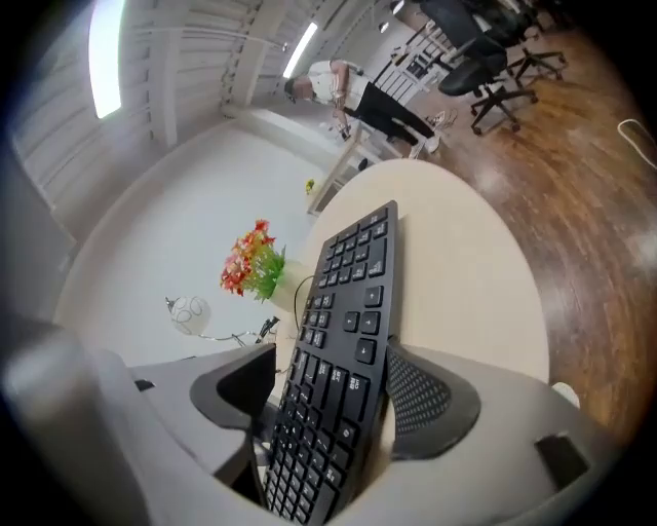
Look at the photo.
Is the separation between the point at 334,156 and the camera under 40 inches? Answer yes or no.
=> no
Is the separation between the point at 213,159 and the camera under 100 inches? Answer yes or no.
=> yes
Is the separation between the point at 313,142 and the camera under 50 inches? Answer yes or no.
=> no
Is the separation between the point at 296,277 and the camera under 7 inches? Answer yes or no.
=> no
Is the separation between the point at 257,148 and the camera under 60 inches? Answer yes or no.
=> no
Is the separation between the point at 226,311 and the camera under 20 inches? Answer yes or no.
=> no
